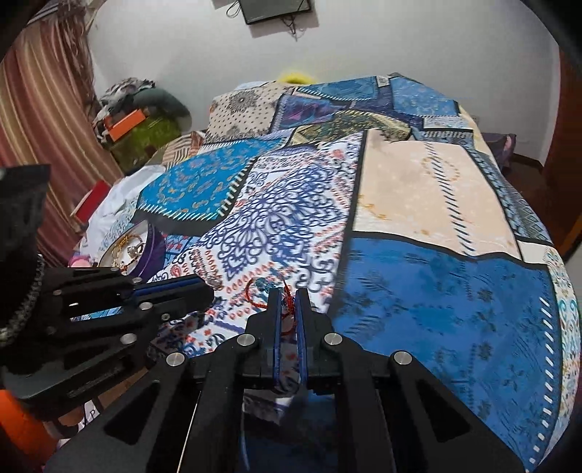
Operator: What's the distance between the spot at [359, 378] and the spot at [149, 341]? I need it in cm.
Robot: 9.4 centimetres
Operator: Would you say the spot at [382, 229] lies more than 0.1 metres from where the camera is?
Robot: yes
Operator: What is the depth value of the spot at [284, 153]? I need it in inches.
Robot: 12.5 inches
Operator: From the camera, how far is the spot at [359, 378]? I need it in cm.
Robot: 5.7 centimetres
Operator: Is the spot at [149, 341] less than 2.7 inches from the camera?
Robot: no
